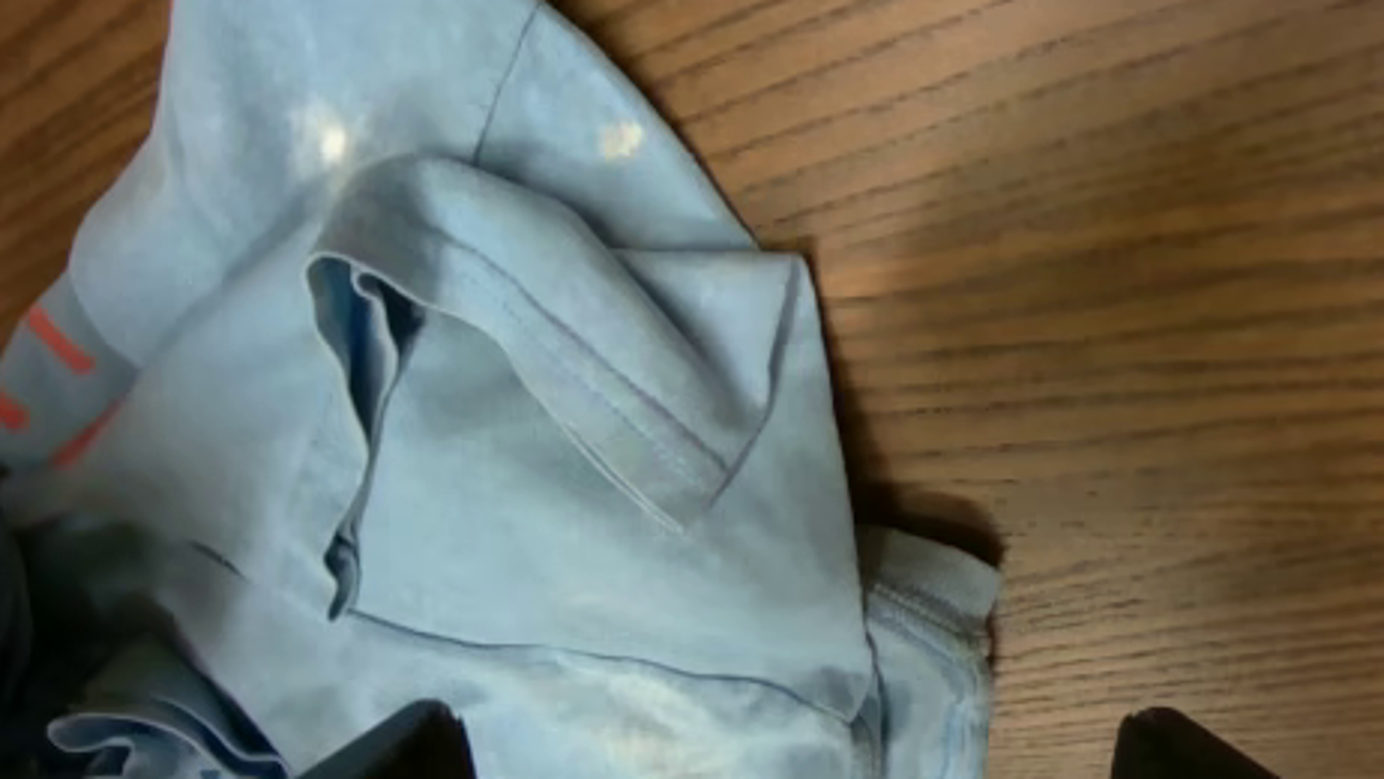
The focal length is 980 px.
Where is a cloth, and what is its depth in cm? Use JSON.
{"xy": [399, 420], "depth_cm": 20.3}
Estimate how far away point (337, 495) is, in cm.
21.2
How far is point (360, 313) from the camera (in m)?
0.20
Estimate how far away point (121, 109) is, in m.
0.24
